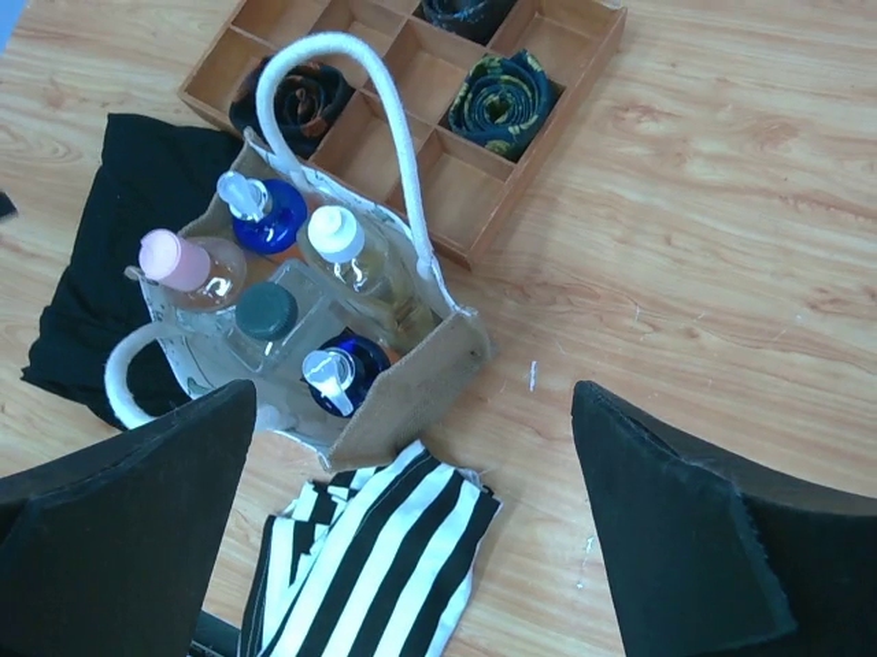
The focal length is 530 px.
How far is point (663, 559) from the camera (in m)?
0.091
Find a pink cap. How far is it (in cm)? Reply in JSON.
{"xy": [171, 256], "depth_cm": 31.0}
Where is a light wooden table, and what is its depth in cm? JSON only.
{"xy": [713, 247], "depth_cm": 45.1}
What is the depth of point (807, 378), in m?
0.419
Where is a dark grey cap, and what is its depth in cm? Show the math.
Pixel: (265, 312)
Opposite edges: (236, 312), (298, 312)
Span in the image = 298 - 236 = 62 px
True span ≈ 3.8 cm
Depth = focal length * true span / span in the image = 530 * 3.8 / 62 = 32.5 cm
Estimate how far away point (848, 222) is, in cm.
43.4
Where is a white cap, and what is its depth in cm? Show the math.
Pixel: (336, 236)
Opposite edges: (317, 208), (354, 258)
Span in the image = sqrt((354 - 317)^2 + (258 - 208)^2) = 62 px
True span ≈ 3.6 cm
Depth = focal length * true span / span in the image = 530 * 3.6 / 62 = 30.8 cm
